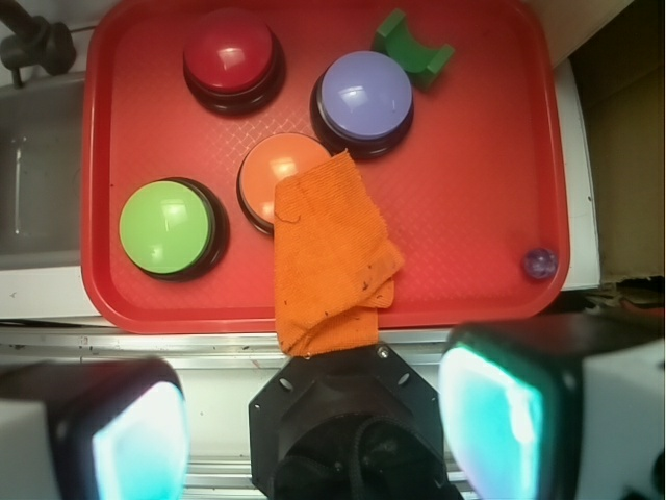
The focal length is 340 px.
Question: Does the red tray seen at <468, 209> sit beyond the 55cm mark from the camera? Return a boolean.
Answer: false

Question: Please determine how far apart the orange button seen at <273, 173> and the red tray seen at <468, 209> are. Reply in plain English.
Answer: Close to 17cm.

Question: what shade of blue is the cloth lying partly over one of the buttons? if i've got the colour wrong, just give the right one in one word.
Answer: orange

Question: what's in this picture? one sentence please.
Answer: a red tray holding some colourful round buttons, a cloth, a small green piece and a little purple ball, with parts of a gripper at the bottom.

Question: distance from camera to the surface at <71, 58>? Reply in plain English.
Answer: 29cm.

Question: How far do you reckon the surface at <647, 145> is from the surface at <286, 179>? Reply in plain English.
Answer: Straight line: 29cm.

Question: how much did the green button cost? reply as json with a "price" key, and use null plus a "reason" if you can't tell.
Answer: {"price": null, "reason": "can't tell the price from a photo"}

